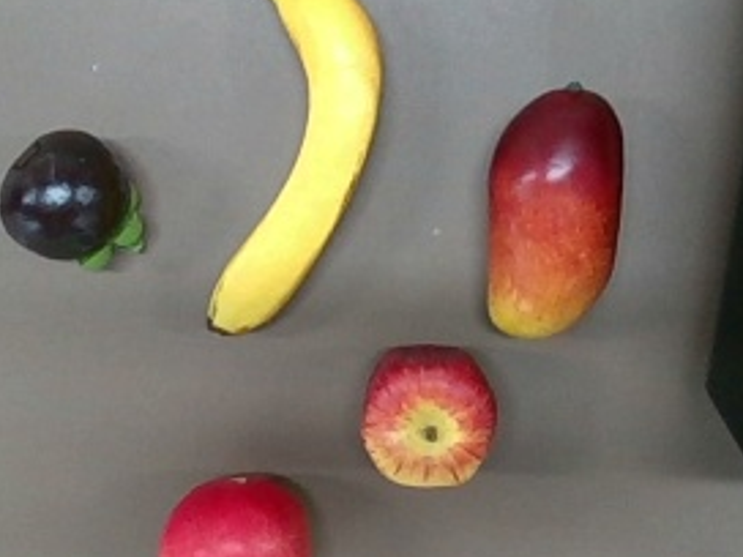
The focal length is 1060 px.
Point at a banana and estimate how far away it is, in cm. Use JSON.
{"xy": [331, 28], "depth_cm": 49.0}
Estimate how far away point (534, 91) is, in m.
0.53
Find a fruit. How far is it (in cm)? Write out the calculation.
Pixel: (555, 176)
Endpoints: (555, 91), (555, 331)
Size in the image = 331 - 91 = 240 px
Physical size: about 11.2 cm
Distance = focal length * physical size / size in the image = 1060 * 11.2 / 240 = 49.5 cm
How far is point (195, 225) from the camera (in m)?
0.54
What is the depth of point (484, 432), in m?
0.50
